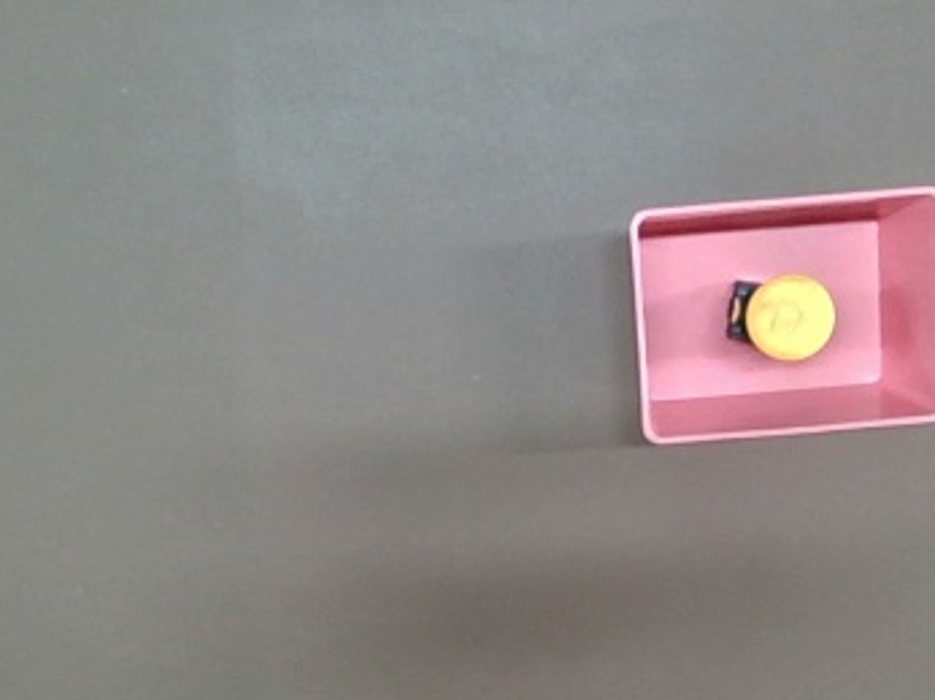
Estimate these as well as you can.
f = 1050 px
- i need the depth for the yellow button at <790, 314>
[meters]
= 0.469
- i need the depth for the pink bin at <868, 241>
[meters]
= 0.544
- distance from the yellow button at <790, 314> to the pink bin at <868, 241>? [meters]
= 0.107
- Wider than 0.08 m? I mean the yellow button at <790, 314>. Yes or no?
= no
